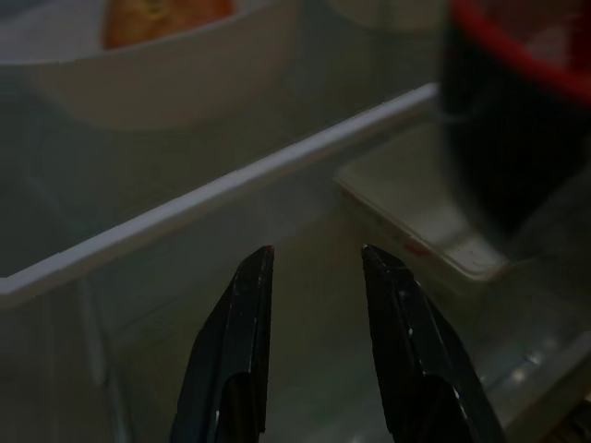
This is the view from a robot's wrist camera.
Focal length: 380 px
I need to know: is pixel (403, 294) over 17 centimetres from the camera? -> No.
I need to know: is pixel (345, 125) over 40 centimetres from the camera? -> No.
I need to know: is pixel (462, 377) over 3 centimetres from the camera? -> Yes.
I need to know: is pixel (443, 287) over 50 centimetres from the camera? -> No.
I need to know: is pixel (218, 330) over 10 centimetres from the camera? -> No.
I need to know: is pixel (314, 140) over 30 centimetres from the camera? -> No.
